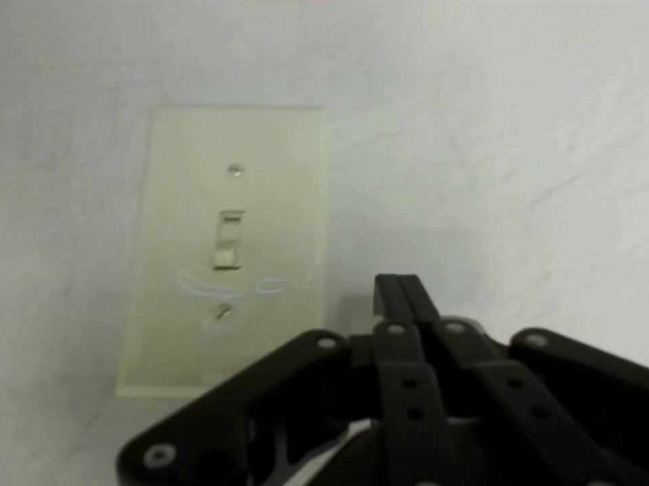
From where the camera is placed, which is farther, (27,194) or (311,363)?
(27,194)

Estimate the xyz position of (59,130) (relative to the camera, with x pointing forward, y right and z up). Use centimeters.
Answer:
(21.8, -11.8, 5.0)

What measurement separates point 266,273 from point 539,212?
0.118 m

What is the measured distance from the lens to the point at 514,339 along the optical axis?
0.404ft

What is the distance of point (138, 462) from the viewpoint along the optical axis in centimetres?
8.2

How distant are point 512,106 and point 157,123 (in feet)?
0.519

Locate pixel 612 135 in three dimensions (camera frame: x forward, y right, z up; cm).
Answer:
(22.2, 12.7, 4.8)

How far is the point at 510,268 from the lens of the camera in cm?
20.8

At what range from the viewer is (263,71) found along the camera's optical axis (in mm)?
226

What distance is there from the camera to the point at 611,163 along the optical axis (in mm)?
219

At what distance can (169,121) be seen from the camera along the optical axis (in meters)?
0.219

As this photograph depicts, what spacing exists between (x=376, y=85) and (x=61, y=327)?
0.556 feet

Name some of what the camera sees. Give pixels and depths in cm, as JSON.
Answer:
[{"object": "light switch", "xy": [275, 148], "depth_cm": 21.7}, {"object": "small toggle", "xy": [226, 256], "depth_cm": 20.6}]

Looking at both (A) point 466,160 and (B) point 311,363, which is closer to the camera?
(B) point 311,363

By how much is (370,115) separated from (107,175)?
118 millimetres

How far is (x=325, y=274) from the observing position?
0.206m

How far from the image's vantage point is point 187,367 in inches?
7.75

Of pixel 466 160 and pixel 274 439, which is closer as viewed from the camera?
pixel 274 439
